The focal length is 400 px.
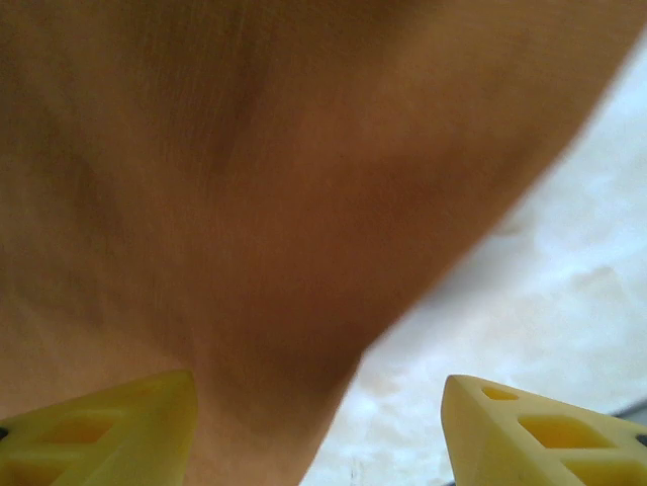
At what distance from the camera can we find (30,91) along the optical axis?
0.252 feet

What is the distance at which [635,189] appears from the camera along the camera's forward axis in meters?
0.08

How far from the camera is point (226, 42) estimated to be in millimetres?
65

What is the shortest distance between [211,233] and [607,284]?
0.319 feet

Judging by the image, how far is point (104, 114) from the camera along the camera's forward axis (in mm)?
76

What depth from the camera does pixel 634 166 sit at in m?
0.08

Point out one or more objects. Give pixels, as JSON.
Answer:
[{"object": "blurred brown cloth", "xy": [253, 203]}]

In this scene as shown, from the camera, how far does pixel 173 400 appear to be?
0.08 m

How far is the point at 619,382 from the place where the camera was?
0.12m

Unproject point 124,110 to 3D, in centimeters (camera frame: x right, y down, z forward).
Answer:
(-3.6, -2.5, 7.4)

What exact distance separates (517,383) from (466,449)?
5.5 centimetres

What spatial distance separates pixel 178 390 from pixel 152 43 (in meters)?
0.07

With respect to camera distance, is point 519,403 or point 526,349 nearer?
point 519,403

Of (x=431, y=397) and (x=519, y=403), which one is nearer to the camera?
(x=519, y=403)

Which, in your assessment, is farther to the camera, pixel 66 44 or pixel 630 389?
pixel 630 389

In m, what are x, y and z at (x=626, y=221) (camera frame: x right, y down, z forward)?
(0.070, -0.006, 0.089)

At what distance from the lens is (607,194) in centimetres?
8.6
